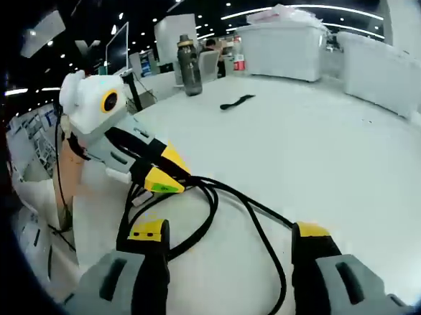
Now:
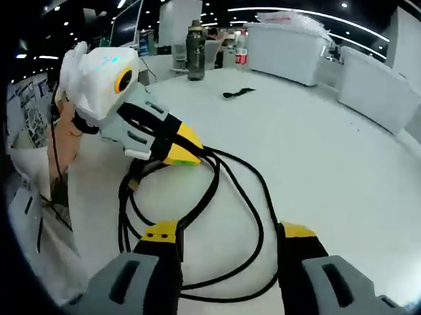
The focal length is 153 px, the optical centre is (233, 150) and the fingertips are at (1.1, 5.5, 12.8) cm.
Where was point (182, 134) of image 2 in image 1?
[167, 157]
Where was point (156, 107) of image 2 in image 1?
[142, 133]
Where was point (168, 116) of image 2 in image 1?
[153, 140]
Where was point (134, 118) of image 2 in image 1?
[123, 144]
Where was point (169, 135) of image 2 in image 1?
[154, 160]
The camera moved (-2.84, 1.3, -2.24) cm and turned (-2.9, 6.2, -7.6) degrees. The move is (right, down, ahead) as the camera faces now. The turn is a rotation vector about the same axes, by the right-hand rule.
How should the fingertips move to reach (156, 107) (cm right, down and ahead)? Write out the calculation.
Same point in image 1: (142, 133)
Lens distortion: too large to triangulate
Depth by eye: about 17.2 cm
Right of the camera: about -9.9 cm
Down from the camera: about -5.4 cm
Offset = (right, down, depth) - fingertips = (-9.9, -5.4, 17.2) - (1.1, 5.5, 12.8) = (-11.0, -10.9, 4.4) cm
Between the fingers? no
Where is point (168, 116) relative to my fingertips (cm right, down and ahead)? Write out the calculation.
Same point in image 1: (153, 140)
Lens distortion: small
Without the rotation = (153, 140) rotated by (2.9, -6.2, 7.6) degrees = (133, 119)
Shift in x = 133 - 168 = -35 px
Pixels from centre = 133 - 233 = -100 px
Depth = (focal length * move right - pixels from centre * move ahead) / shift = (153 * (-2.84) - (-100) * (-2.24)) / (-35) = (-434.52 - 224) / (-35) = -658.52 / (-35) = 18.8 cm
Right of the camera: about -8.7 cm
Down from the camera: about -4.5 cm
Offset = (right, down, depth) - fingertips = (-8.7, -4.5, 18.8) - (1.1, 5.5, 12.8) = (-9.8, -10.0, 6.0) cm
Between the fingers? no
